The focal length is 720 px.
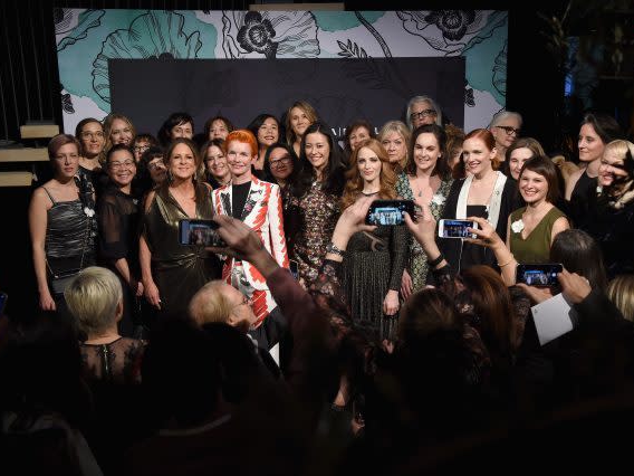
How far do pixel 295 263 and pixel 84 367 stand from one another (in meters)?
2.11

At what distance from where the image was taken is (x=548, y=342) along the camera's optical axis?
6.91 feet

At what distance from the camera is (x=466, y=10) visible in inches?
231

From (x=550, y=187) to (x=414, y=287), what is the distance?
945mm

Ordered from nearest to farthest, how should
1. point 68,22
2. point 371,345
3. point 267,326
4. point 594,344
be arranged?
point 594,344, point 371,345, point 267,326, point 68,22

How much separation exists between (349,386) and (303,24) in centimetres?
428

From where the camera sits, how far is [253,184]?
12.6ft

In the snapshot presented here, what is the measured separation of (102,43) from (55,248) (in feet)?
7.69

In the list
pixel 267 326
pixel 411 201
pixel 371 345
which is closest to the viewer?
pixel 371 345

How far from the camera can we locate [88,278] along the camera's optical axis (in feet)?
8.02

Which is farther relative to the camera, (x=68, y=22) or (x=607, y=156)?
(x=68, y=22)

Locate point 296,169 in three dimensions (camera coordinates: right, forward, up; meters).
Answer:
(-0.13, 4.46, 0.43)

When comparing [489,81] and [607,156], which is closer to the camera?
[607,156]

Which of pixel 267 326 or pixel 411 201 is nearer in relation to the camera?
pixel 411 201

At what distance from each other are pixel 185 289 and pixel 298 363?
2801 millimetres

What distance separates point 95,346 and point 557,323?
1.44 meters

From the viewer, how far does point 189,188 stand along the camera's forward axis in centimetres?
407

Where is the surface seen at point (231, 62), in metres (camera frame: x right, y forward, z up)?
(-0.69, 5.81, 1.42)

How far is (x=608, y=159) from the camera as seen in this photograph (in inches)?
137

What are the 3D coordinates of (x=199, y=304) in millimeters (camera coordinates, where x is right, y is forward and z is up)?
(-409, 2492, -231)

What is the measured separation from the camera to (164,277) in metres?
3.97

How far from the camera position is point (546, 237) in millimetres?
3413

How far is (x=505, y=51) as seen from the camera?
19.6 ft
